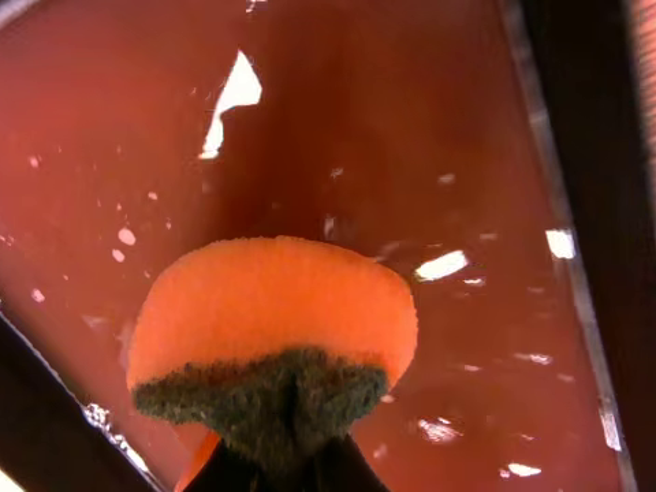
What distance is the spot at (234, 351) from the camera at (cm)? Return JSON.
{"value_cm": 7.3}

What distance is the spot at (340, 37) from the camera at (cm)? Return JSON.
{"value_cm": 11.2}

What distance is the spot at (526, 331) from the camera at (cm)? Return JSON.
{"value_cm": 15.6}

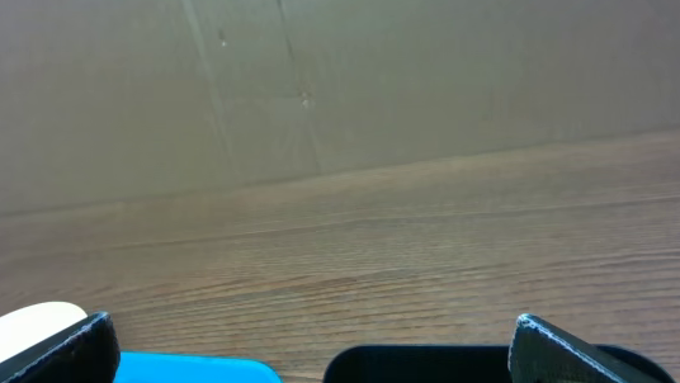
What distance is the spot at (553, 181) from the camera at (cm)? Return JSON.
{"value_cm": 50.1}

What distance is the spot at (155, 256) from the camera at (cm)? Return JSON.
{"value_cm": 53.4}

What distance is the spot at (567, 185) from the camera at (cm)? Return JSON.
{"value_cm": 48.7}

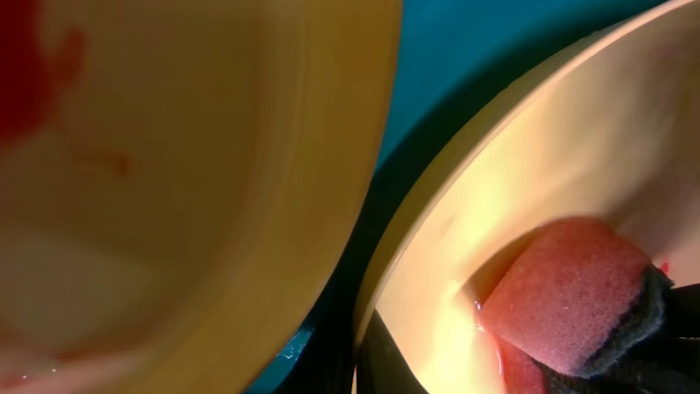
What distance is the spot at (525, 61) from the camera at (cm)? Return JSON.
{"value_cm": 8.9}

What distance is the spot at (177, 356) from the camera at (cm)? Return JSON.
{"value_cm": 8.6}

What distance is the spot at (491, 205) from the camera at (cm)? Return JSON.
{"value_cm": 10.1}

